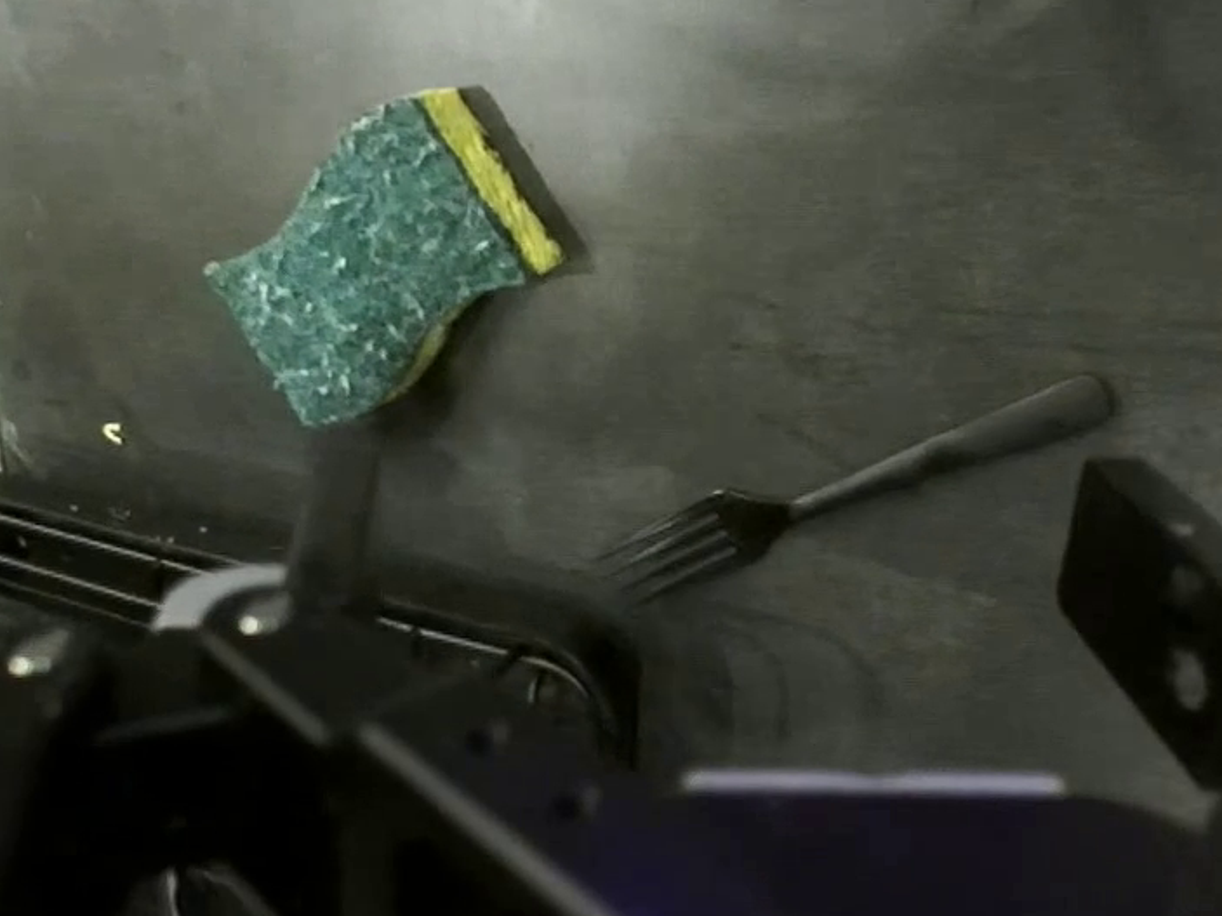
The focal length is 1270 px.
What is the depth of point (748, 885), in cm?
7.5
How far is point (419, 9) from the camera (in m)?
0.405
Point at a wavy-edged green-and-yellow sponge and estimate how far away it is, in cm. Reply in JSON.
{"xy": [371, 266], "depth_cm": 41.2}
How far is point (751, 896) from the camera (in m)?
0.074
